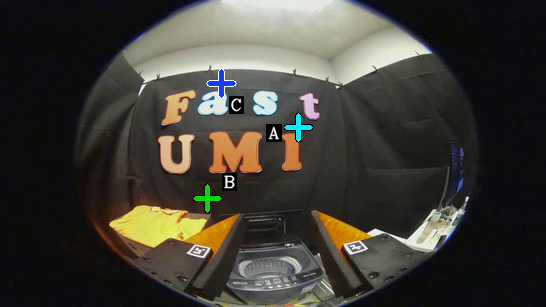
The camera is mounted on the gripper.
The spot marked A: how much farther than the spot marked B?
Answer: 23 cm
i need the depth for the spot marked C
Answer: 92 cm
